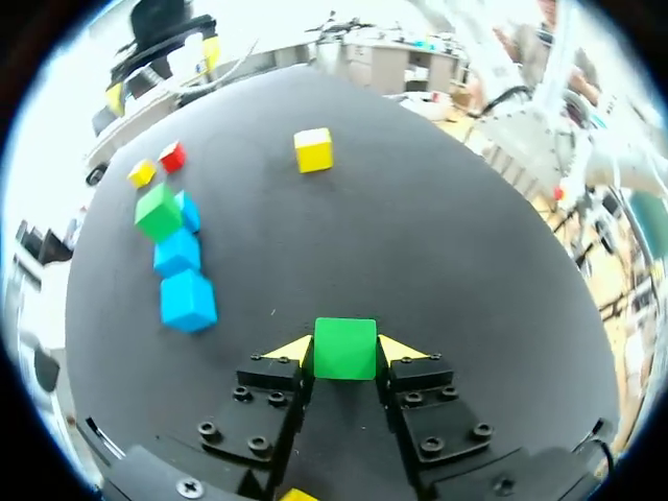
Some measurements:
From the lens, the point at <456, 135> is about 1707 millimeters away.
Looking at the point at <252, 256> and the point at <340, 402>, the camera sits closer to the point at <340, 402>.
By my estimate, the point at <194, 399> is 103 millimeters from the camera.
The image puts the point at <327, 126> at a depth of 255 millimeters.
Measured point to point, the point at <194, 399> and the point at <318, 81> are 562 millimeters apart.
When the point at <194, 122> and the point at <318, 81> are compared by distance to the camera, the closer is the point at <194, 122>.
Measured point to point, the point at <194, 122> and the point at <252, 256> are 399 millimeters apart.
